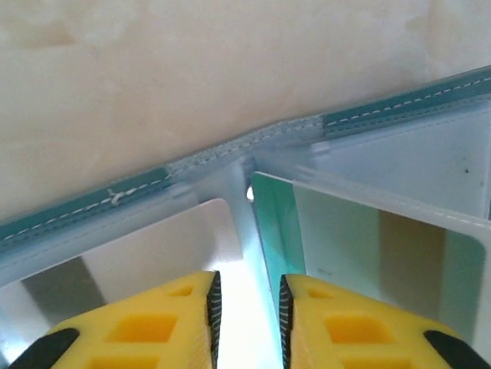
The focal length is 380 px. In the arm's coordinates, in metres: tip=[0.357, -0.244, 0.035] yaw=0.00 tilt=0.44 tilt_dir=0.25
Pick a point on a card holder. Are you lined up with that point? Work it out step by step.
Card holder: at (434, 143)
Going straight down, the gripper lands at: (229, 258)
Offset right in the image ≈ 0.064 m
Offset up in the image ≈ 0.029 m
Image right, in the arm's axes = (cos(yaw), sin(yaw)) = (cos(0.00), sin(0.00)) = (1.000, 0.000)
Image up, in the arm's axes = (-sin(yaw), cos(yaw)) = (0.000, 1.000)
Move = offset right × image right + offset up × image up = 0.064 × (1.000, 0.000) + 0.029 × (0.000, 1.000) = (0.064, 0.029) m
New position = tip + move = (0.357, -0.244) + (0.064, 0.029) = (0.421, -0.215) m
Length of the move = √(0.064² + 0.029²) = 0.070 m
Lined up (within 0.02 m)? 0.070 ≥ 0.02, so no
